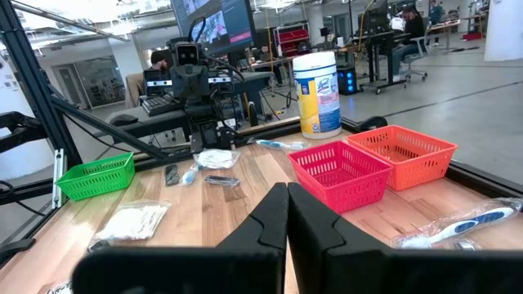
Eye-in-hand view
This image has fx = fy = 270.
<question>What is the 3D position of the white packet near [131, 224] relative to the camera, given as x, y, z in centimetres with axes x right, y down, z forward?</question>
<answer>(-21.6, 12.7, 43.8)</answer>
